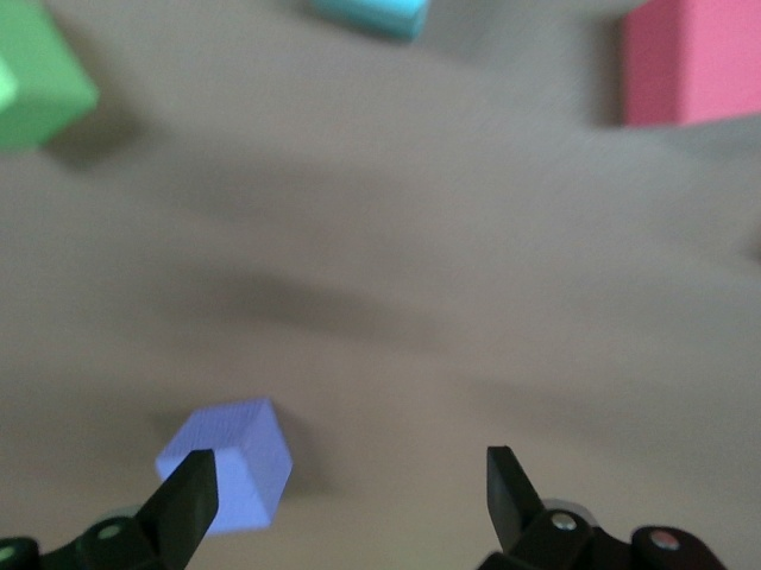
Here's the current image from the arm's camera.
Which lies at a smaller distance from the gripper's fingertips, the light blue block at (241, 430) or the pinkish-red block at (691, 50)?
Options: the light blue block | the pinkish-red block
Answer: the light blue block
Compared with the green block at (45, 89), which side is the pinkish-red block at (691, 50) on in the image, left or right?
Options: right | left
Answer: right
Should the light blue block at (241, 430) go down or up in the frame in order to reach the green block at (45, 89)?
Options: down | up
Answer: up
